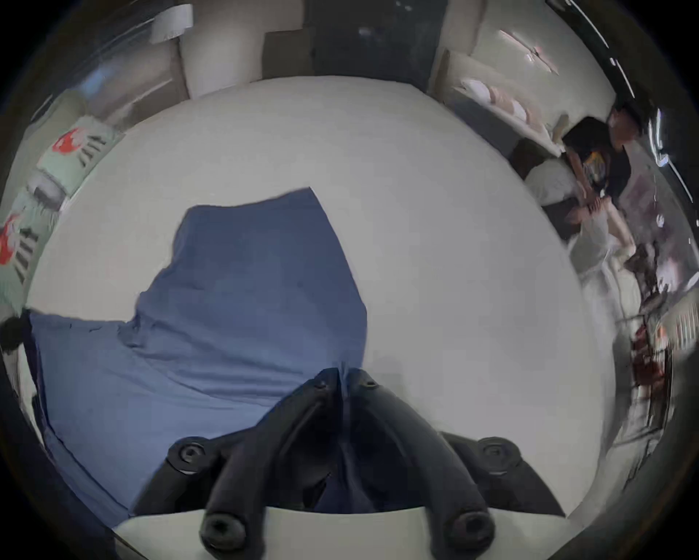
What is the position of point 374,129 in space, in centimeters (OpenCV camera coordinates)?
(4.3, -26.0, 29.3)

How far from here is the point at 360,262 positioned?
0.165 meters

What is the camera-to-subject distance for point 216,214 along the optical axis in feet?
0.520

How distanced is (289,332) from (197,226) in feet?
0.435

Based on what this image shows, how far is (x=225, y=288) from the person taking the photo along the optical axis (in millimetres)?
131

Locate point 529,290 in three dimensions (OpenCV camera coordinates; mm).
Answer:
(207, 10, 178)

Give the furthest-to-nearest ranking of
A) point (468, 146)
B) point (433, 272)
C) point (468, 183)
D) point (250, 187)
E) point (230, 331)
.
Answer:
point (468, 146)
point (468, 183)
point (250, 187)
point (433, 272)
point (230, 331)

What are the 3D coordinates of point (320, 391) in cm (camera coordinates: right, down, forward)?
(-1.3, 4.9, 8.3)

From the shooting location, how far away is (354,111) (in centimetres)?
33.8

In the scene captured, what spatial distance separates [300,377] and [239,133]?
1.264ft

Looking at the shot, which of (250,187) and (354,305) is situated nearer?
(354,305)

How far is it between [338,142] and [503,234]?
0.258 m

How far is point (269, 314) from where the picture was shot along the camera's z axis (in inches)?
4.99

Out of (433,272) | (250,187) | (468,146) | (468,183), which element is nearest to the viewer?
(433,272)

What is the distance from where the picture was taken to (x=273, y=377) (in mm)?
111

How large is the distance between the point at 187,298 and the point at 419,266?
0.189 meters

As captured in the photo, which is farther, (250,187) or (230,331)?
(250,187)

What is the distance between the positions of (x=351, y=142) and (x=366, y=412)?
0.319m

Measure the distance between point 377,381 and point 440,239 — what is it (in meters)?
0.143

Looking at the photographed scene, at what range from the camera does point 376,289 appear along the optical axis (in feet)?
0.515

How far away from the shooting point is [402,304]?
0.154 meters

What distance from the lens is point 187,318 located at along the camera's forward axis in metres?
0.116
